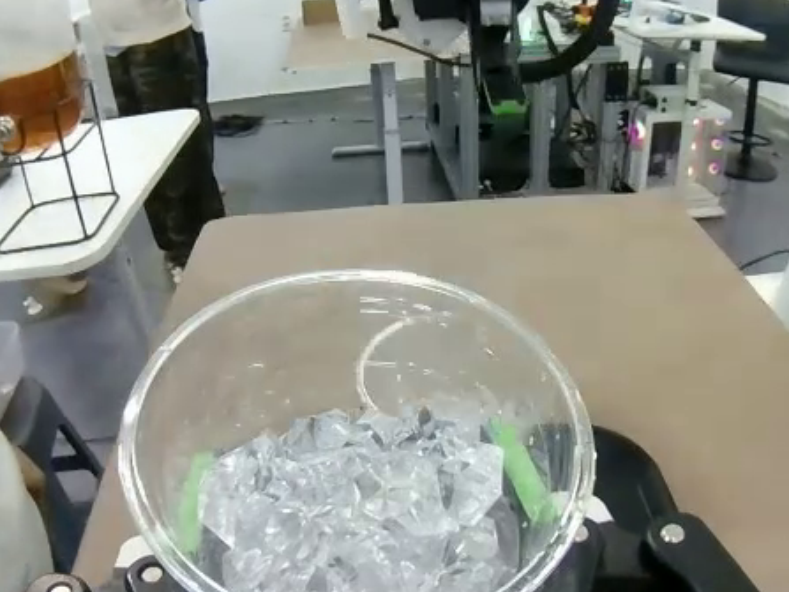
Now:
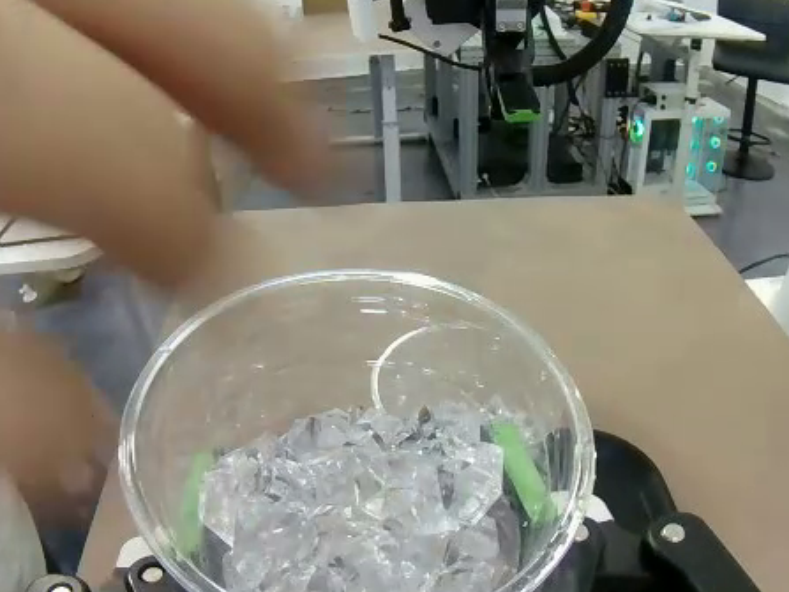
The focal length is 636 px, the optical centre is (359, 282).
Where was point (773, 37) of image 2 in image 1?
[773, 38]
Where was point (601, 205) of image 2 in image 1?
[598, 204]
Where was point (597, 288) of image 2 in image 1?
[594, 285]
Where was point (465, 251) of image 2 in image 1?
[461, 251]
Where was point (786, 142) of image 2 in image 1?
[788, 143]
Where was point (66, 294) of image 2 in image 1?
[70, 306]
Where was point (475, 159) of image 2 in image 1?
[476, 165]
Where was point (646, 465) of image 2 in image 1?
[645, 461]
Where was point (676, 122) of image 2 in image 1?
[678, 125]
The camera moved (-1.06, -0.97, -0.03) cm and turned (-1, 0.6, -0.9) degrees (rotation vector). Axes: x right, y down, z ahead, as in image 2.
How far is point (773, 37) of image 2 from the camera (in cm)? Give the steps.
In image 1: (773, 38)
Lens distortion: too large to triangulate
Estimated depth ≈ 252.3 cm
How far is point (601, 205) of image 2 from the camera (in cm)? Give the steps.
In image 1: (598, 204)
Lens distortion: too large to triangulate
Estimated depth ≈ 74.1 cm
